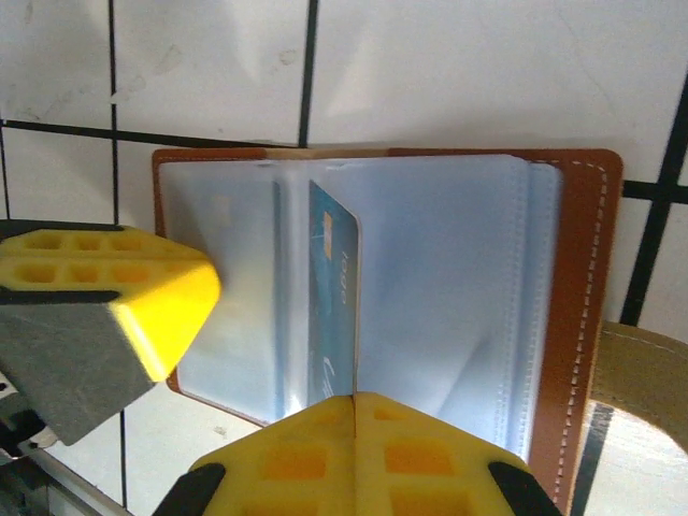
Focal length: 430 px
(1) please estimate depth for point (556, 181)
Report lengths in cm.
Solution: 9.9cm.
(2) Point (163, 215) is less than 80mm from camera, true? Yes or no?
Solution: no
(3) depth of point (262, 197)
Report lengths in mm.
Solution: About 140mm from the camera.
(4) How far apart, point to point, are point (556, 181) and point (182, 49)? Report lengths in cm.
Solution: Close to 13.9cm.
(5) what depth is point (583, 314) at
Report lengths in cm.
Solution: I'd estimate 10.1cm.
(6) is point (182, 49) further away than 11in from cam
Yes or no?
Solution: no
